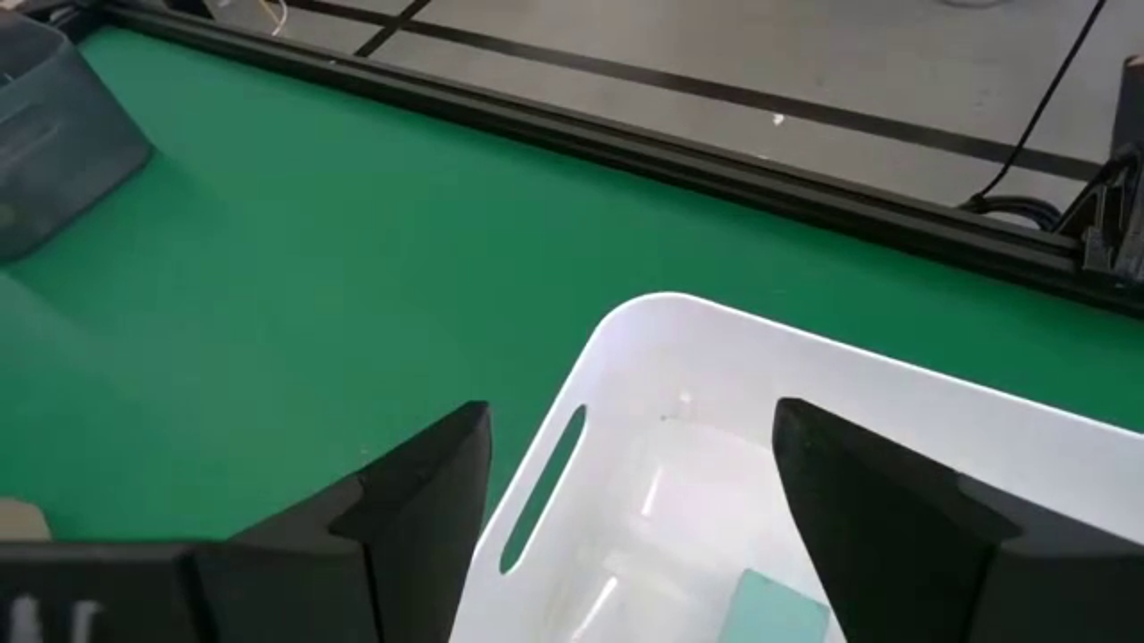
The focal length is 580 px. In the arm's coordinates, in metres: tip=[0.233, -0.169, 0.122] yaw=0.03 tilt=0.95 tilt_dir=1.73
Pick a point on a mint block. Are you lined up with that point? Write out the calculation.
Mint block: pixel (780, 606)
Spot straight below the gripper: (658, 556)
Offset right in the picture ≈ 0.038 m
Offset up in the picture ≈ -0.020 m
Picture right, in the arm's axes = (cos(yaw), sin(yaw)) = (cos(0.03), sin(0.03)) = (1.000, 0.030)
Picture up, in the arm's axes = (-sin(yaw), cos(yaw)) = (-0.030, 1.000)
Move = offset right · picture right + offset up · picture up = 0.038 · (1.000, 0.030) + (-0.020) · (-0.030, 1.000) = (0.039, -0.019) m
New position = tip + move = (0.233, -0.169) + (0.039, -0.019) = (0.272, -0.188) m
Length of the move = √(0.039² + (-0.019)²) = 0.043 m
Lined up (within 0.02 m)? 0.043 ≥ 0.02, so no
